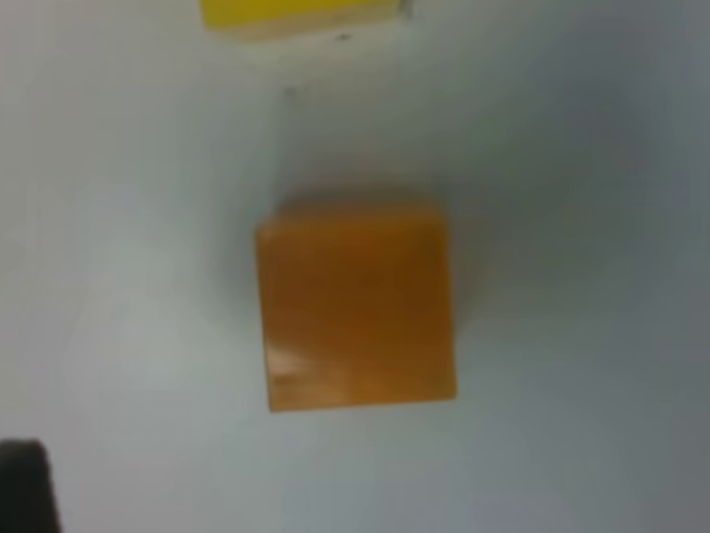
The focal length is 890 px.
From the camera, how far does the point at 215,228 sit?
0.22 m

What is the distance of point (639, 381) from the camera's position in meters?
0.22

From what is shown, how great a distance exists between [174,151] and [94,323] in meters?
0.05

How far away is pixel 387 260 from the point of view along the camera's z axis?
185mm

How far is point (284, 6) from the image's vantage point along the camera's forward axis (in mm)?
177

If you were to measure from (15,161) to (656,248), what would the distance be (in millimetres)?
158

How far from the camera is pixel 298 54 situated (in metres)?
0.21

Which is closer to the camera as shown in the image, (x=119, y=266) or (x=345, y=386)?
(x=345, y=386)

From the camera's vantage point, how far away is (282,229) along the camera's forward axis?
0.18 meters

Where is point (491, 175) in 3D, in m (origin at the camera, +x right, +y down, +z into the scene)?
(0.034, -0.022, 0.218)

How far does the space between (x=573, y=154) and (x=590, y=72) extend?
0.02 meters

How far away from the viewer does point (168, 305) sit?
22.3cm

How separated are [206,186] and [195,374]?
0.155 feet

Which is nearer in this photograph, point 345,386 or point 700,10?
point 345,386

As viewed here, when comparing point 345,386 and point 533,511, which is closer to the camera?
point 345,386

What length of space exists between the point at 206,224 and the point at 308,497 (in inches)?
2.90

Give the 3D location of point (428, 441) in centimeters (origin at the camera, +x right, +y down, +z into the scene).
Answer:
(1.9, 4.4, 22.6)

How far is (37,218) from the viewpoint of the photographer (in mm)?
221

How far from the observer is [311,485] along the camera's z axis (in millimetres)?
228

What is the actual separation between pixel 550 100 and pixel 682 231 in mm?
46

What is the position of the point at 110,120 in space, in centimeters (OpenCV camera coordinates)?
(-5.9, -3.6, 21.8)
